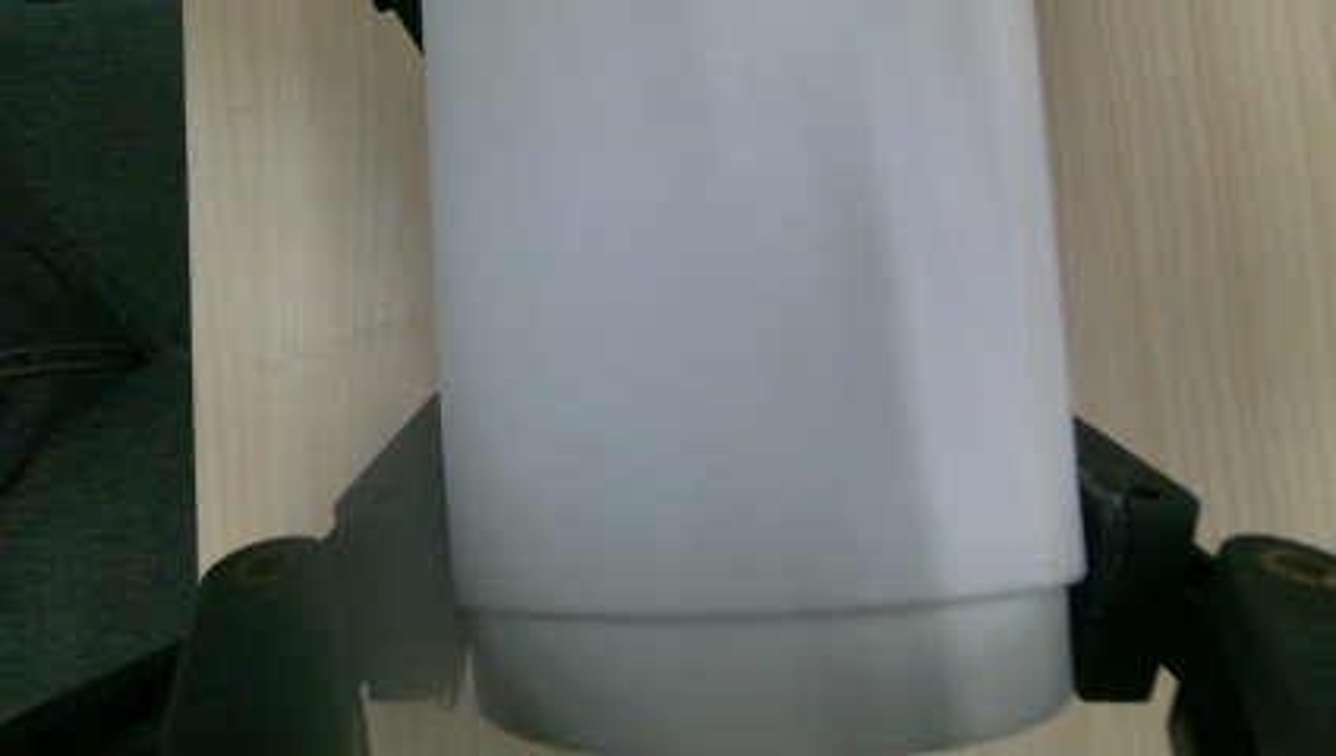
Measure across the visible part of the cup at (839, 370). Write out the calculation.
Physical size ≈ 6.7 cm
Endpoints: (442, 386), (1065, 361)
Apparent size = √((1065 − 442)² + (386 − 361)²) = 624 px
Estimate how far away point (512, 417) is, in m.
0.069
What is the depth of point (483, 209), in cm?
7.0
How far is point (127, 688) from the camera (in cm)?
6.5
